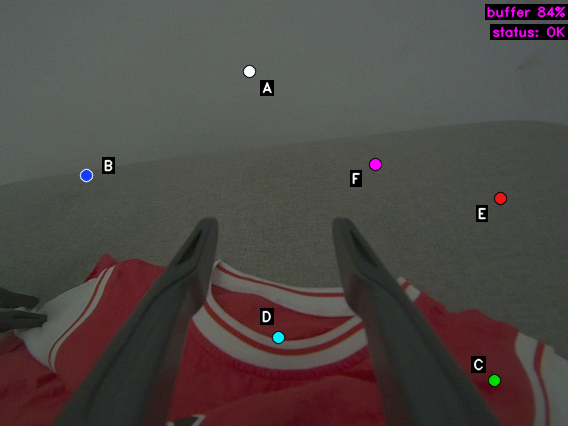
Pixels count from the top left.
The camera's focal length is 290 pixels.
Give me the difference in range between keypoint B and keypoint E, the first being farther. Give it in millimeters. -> ~193 mm
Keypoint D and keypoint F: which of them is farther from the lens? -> keypoint F
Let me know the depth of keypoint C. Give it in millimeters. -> ~145 mm
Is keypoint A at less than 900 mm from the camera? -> yes
